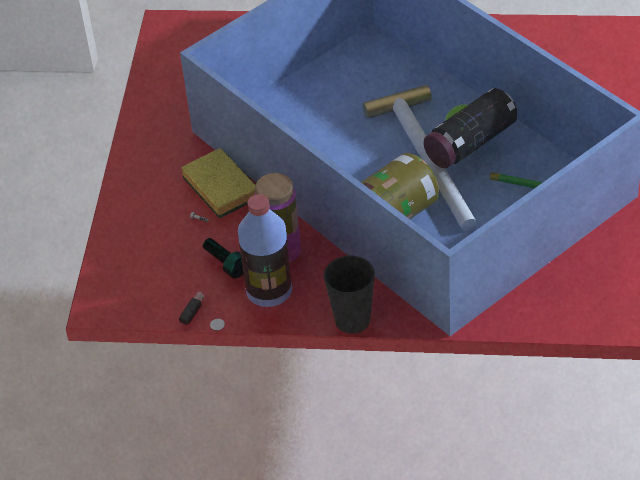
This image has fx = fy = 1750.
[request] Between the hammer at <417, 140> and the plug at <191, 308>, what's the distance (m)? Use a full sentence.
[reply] The actual distance between the hammer at <417, 140> and the plug at <191, 308> is close to 0.47m.
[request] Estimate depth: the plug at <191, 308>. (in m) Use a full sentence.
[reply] From the look of it, the plug at <191, 308> is 2.56m from the camera.
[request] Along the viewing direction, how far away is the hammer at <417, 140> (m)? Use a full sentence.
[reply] In this image, the depth of the hammer at <417, 140> is roughly 2.75m.
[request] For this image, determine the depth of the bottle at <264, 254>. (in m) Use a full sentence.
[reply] The camera sees the bottle at <264, 254> at a depth of 2.49m.
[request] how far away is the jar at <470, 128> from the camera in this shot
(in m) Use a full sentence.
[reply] From the viewpoint of this photo, the jar at <470, 128> is 2.65m away.
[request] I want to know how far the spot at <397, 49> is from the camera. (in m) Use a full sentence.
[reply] Looking through the camera, the spot at <397, 49> is about 2.94m away.
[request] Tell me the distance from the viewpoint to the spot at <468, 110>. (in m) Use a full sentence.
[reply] Looking through the camera, the spot at <468, 110> is about 2.67m away.
